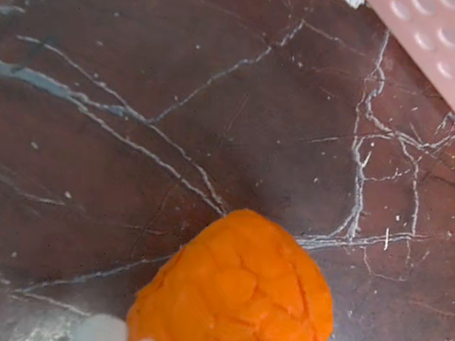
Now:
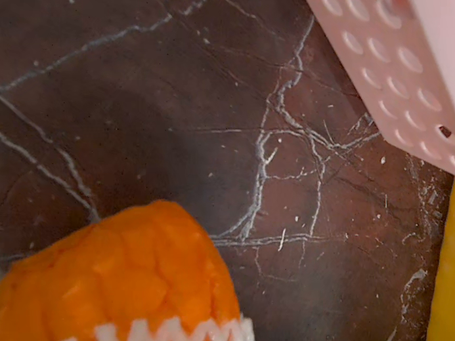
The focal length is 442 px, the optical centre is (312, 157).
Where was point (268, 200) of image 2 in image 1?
[369, 201]
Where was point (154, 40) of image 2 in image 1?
[259, 69]
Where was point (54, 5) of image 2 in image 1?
[185, 52]
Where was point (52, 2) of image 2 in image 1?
[184, 50]
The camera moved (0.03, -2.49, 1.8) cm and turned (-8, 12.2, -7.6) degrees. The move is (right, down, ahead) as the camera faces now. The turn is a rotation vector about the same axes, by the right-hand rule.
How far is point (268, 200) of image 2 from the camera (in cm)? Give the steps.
In image 1: (369, 201)
Lens distortion: small
With the camera's turn undone = (369, 201) rotated by (8, -12.2, 7.6) degrees = (272, 140)
Shift in y = 140 - 200 = -60 px
Pixels from centre = 140 - 157 = -17 px
Depth = (focal length * move down - pixels from centre * move ahead) / shift = (442 * (-2.49) - (-17) * 1.8) / (-60) = (-1100.58 - (-30.6)) / (-60) = -1069.98 / (-60) = 17.8 cm
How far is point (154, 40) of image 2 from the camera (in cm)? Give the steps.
In image 1: (259, 69)
Lens distortion: small, but non-square pixels can throw off triangulation
Estimated depth: about 13.8 cm
